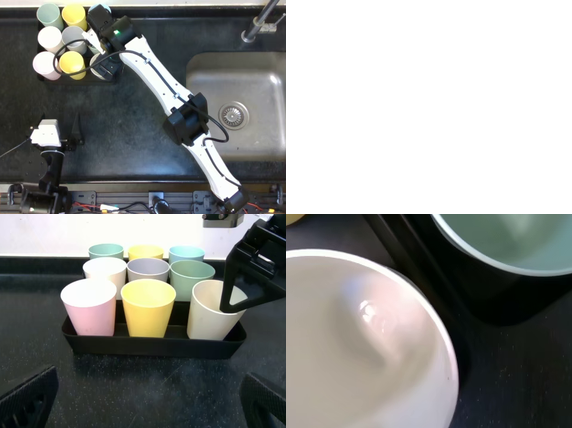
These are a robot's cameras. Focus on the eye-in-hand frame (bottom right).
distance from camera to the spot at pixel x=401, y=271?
159 millimetres.
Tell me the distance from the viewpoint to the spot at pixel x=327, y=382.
147 millimetres.
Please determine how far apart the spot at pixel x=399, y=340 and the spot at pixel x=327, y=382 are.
41 millimetres.
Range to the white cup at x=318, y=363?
147 millimetres.
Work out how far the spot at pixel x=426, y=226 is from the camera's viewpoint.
156 millimetres.
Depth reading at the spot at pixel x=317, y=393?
142 millimetres.
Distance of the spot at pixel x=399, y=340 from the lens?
157 millimetres.
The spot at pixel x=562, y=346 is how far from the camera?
167 millimetres.
